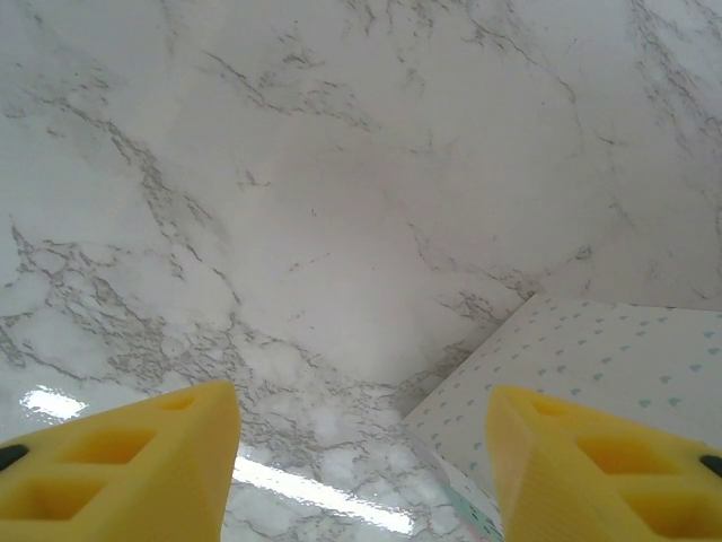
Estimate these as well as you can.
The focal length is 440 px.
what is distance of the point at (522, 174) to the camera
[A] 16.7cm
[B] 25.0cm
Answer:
[B]
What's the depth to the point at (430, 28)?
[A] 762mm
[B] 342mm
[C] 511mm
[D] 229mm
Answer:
[D]
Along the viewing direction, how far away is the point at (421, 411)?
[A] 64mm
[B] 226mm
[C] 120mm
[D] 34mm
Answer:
[B]
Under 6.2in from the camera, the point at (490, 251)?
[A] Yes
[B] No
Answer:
[B]
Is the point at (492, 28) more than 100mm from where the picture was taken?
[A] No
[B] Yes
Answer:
[B]
